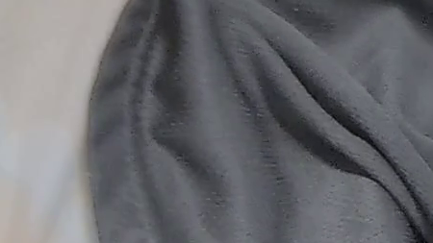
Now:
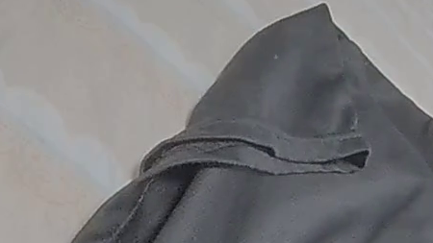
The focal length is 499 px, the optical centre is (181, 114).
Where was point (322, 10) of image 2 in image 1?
out of view
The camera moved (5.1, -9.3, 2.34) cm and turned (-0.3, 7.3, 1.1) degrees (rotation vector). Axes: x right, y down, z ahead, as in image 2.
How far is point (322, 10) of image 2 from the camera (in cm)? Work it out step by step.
In image 1: out of view, so can't triangulate
Depth ≈ 31.7 cm
